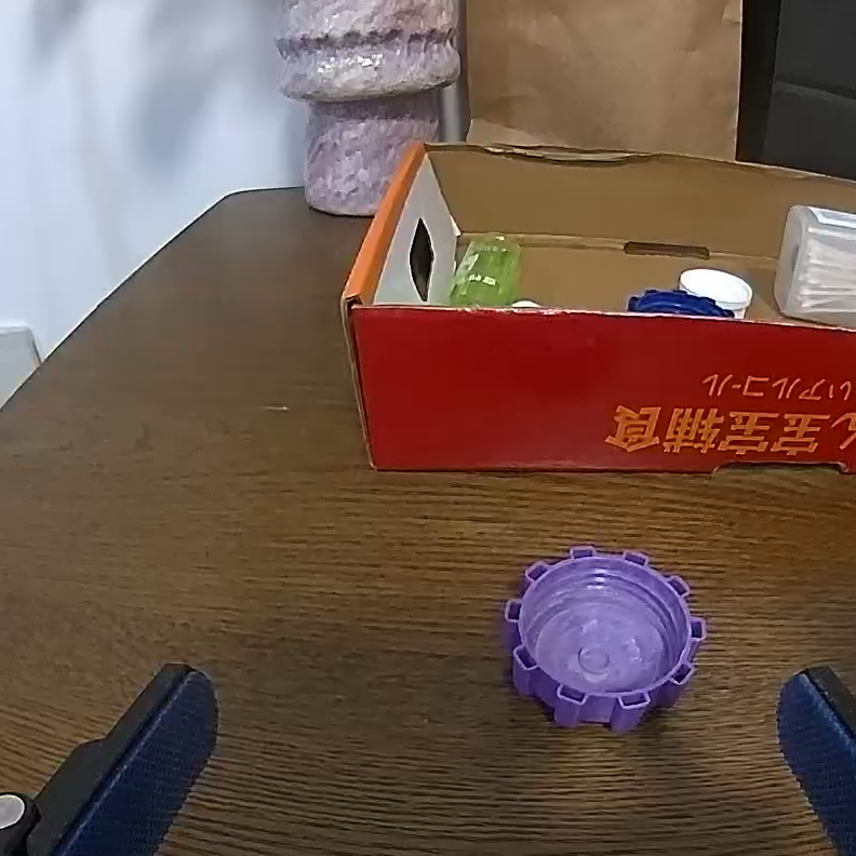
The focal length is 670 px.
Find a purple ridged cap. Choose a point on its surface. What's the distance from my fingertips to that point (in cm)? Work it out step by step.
Where the fingertips would meet: at (494, 647), depth: about 13.1 cm
Purple ridged cap: at (600, 639), depth: about 17.3 cm
Ahead = object depth - fingertip depth = 17.3 - 13.1 = 4.2 cm
Right of the fingertips: about 2.8 cm
Down from the fingertips: about 0.9 cm
Distance = sqrt(ahead^2 + right^2 + down^2) = sqrt(4.2^2 + 2.8^2 + 0.9^2) = 5.1 cm
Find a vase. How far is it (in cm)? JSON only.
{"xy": [365, 50], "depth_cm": 36.2}
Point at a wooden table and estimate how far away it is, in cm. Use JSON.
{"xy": [306, 547], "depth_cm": 21.8}
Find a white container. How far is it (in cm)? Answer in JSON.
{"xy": [846, 266], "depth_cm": 31.8}
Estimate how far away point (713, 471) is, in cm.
24.9
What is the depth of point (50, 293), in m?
0.63
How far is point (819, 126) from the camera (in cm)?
37.3
